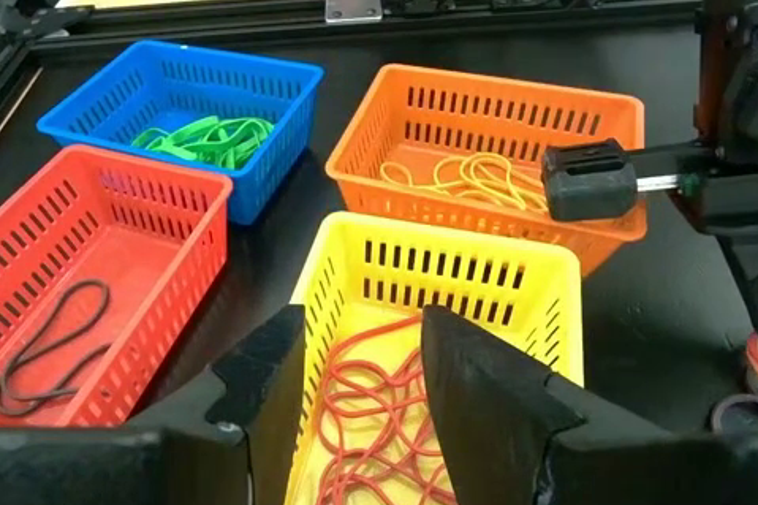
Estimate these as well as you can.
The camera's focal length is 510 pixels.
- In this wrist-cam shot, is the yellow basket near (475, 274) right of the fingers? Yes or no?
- Yes.
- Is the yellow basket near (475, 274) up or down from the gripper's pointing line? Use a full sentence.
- In gripper coordinates, the vertical direction toward the yellow basket near (475, 274) is down.
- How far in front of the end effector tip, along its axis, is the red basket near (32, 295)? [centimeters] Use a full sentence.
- Along the gripper's pointing direction, the red basket near (32, 295) lies ahead of the fingertips by 16.1cm.
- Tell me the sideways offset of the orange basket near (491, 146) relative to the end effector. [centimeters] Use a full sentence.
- For the fingers to line up with the orange basket near (491, 146), the hand should shift 9.8cm to the right.
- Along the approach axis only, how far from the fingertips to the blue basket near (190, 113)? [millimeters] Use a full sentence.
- In the gripper's forward direction, the gap from the tips to the blue basket near (190, 113) measures 309mm.
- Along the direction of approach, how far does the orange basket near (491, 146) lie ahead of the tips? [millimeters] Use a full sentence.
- The forward distance from the fingertips along the approach axis to the orange basket near (491, 146) is 233mm.
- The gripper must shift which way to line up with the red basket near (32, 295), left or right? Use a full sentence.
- Horizontally, the red basket near (32, 295) is offset from the gripper to the left.
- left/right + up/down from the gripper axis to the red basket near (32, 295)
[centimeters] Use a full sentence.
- To line the gripper up with the red basket near (32, 295) in its own frame, it should move 17.3cm to the left and 7.4cm down.
